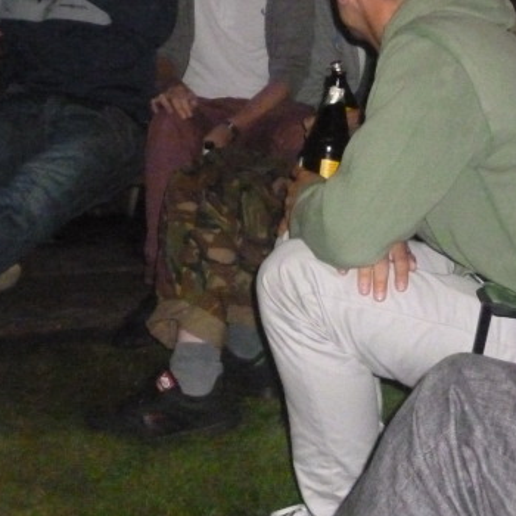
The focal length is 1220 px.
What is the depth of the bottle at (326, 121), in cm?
197.0
